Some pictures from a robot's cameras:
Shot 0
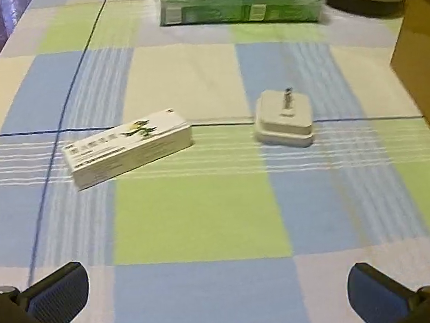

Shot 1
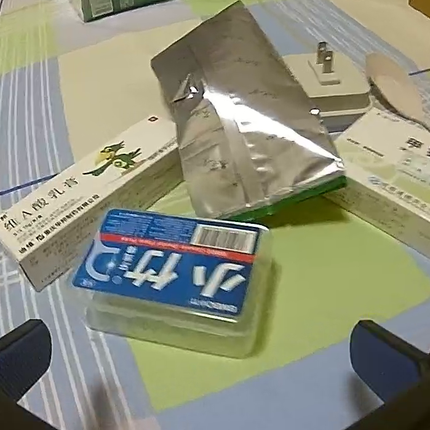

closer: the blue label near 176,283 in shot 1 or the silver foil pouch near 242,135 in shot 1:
blue label
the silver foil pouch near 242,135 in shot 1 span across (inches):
3.1
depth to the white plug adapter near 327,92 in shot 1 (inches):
11.3
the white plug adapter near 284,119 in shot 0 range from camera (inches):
16.2
